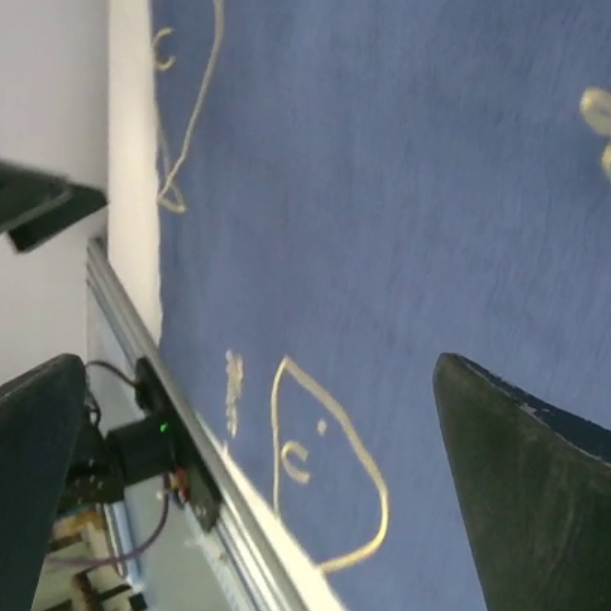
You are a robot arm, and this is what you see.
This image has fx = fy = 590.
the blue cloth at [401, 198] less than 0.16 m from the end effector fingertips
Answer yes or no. Yes
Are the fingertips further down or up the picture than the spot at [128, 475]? Up
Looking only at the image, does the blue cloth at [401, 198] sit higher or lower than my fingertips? Higher
